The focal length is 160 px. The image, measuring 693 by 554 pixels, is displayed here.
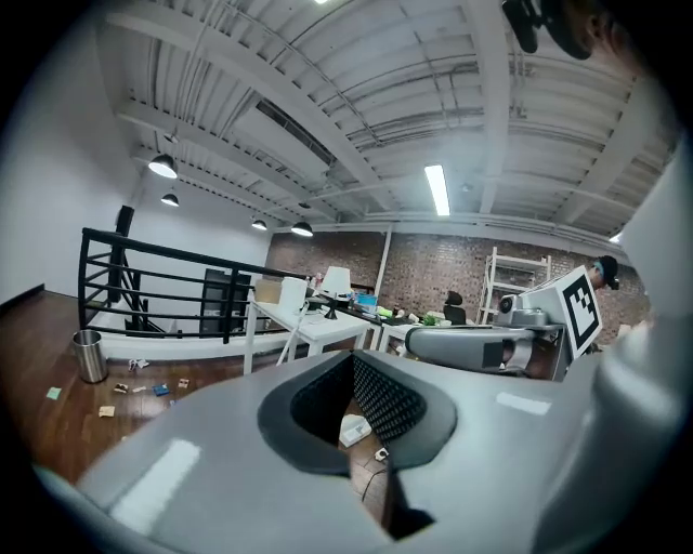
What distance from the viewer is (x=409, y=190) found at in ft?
9.556

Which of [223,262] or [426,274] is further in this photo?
[426,274]

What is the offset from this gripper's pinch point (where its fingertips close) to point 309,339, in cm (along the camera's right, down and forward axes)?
(-19.9, 29.2, 67.8)

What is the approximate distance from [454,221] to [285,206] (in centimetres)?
459.9

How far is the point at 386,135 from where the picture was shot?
5.866 ft

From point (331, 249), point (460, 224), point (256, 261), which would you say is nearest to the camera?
point (460, 224)

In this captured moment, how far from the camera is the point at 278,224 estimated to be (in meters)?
6.995

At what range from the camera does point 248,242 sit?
20.210ft

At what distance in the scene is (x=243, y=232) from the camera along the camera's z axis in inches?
231.92

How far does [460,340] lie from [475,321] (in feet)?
11.272

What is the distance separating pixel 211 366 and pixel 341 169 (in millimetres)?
3385

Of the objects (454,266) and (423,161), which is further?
(454,266)

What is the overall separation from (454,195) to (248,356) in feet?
12.688

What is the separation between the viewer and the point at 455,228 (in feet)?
9.772

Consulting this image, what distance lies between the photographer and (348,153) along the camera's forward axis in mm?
2018

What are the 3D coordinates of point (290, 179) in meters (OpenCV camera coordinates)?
(-1.289, -2.149, 3.366)

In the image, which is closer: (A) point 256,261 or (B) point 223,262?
(B) point 223,262

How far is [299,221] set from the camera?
233.33 inches

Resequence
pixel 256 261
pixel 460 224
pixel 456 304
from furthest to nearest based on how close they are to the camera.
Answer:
1. pixel 256 261
2. pixel 460 224
3. pixel 456 304

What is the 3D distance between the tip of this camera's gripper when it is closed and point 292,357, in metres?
1.813

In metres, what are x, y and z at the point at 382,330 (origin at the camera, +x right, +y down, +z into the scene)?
(0.311, 0.506, 1.340)

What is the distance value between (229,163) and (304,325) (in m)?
4.225

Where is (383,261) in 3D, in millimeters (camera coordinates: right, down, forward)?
(855, -245, 3689)

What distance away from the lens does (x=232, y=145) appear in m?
2.186

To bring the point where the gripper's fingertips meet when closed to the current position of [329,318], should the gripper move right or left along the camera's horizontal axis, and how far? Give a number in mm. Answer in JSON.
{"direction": "left", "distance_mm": 125}

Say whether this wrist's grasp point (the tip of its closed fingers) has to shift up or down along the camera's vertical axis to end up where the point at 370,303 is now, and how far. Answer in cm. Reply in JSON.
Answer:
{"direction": "down", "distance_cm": 33.7}

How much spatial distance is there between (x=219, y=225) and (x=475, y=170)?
292.57 inches
